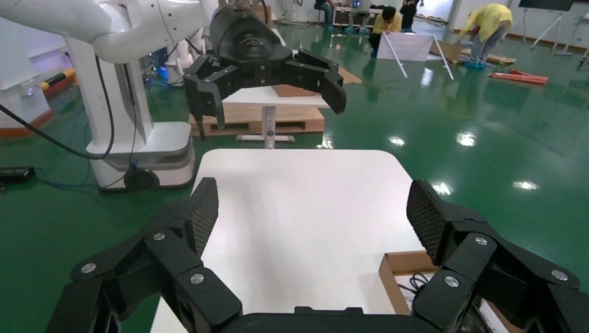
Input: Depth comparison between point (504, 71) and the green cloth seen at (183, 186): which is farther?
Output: not visible
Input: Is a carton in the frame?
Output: yes
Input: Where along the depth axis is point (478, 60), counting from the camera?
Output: 4.83 m
